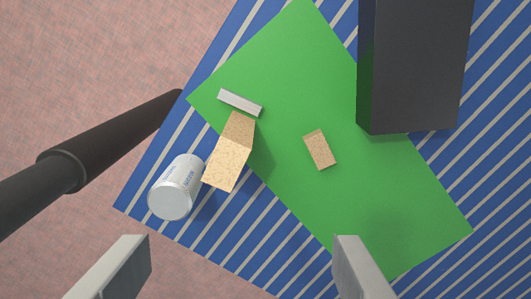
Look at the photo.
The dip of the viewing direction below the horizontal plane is 70 degrees.
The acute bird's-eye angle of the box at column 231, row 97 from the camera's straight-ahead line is 64 degrees.
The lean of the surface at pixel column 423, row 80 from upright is 90 degrees.
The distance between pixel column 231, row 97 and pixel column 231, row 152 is 13.9 cm.
